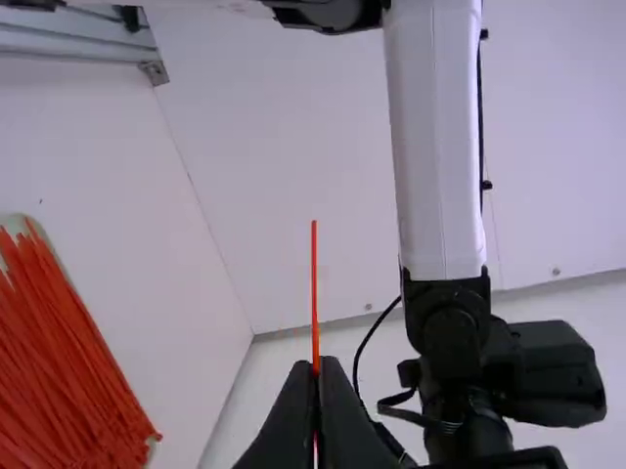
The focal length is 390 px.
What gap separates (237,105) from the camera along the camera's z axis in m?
0.768

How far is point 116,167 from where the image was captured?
60.9 cm

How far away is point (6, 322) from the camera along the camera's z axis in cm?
38.8

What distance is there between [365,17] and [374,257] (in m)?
0.643

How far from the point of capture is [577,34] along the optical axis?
0.663 metres

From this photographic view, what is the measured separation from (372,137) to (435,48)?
0.554 meters

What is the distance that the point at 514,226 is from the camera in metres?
0.804

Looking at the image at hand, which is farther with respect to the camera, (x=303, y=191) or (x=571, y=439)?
(x=303, y=191)

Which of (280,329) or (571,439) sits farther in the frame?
(280,329)

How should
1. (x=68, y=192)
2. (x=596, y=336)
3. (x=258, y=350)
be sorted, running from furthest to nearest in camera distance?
(x=258, y=350)
(x=596, y=336)
(x=68, y=192)

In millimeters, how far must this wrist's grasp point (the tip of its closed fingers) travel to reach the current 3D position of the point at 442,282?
183

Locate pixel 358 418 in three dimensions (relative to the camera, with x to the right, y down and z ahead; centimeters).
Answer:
(0.7, 3.0, 6.4)

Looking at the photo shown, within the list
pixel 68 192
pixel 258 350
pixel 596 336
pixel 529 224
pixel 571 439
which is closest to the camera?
pixel 68 192

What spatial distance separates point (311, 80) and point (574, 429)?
29.09 inches

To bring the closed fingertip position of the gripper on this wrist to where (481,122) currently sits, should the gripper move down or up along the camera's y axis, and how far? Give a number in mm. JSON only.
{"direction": "up", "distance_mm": 113}

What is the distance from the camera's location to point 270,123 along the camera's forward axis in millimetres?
775

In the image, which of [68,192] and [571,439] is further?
[571,439]

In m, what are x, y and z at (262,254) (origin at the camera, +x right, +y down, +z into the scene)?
(-0.120, 0.036, 0.891)

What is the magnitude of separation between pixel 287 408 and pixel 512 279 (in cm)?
90.5

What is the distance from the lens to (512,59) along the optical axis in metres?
0.686

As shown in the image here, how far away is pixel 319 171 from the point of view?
0.804m

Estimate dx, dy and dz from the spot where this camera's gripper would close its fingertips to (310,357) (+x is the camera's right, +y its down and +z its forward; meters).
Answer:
(-0.009, 0.236, 0.785)

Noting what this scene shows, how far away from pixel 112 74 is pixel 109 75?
0.011 metres

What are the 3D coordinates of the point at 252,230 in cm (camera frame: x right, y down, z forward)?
(-13.9, -2.0, 87.0)

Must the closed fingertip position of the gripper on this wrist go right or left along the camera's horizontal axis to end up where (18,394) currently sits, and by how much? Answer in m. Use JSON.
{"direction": "left", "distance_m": 0.297}

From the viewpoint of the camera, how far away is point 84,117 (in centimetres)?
56.3

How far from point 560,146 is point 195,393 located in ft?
2.723
